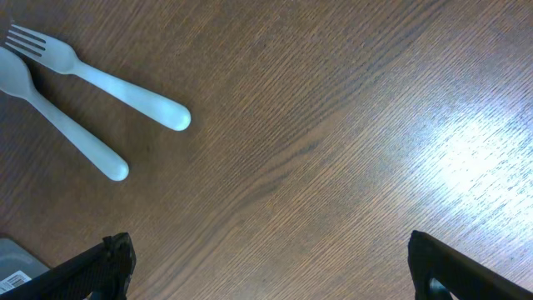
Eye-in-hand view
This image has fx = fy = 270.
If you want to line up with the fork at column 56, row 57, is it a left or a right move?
Left
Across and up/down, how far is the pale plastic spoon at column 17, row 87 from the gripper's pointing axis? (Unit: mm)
Left: 212 millimeters, up: 24 millimeters
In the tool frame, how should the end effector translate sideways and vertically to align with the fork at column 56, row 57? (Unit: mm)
Left: 175 millimeters, up: 48 millimeters
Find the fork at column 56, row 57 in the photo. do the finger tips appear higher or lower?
Lower
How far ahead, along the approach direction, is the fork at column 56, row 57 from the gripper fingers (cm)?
About 16.2 centimeters
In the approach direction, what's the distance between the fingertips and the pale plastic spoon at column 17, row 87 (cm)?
About 15.7 centimeters
